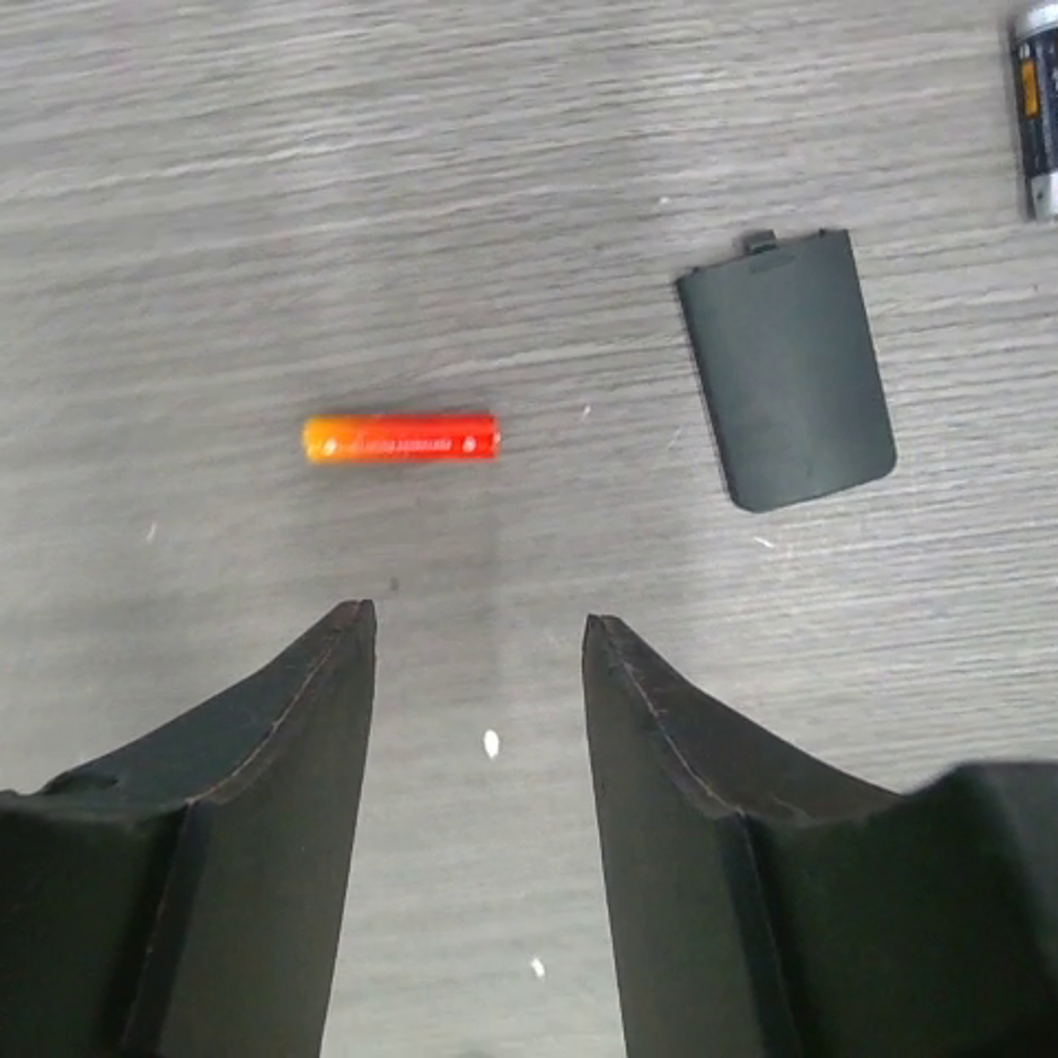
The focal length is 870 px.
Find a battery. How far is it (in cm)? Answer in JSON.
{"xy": [1050, 115], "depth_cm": 18.0}
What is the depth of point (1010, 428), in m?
0.198
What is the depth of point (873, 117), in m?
0.188
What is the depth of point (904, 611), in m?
0.205
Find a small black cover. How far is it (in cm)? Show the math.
Pixel: (776, 318)
Edge pixels: (756, 234), (821, 495)
Apparent size = √((821 − 756)² + (495 − 234)²) = 269 px
Physical size ≈ 6.0 cm
Distance = focal length × physical size ÷ apparent size = 870 × 6.0 ÷ 269 = 19.4 cm
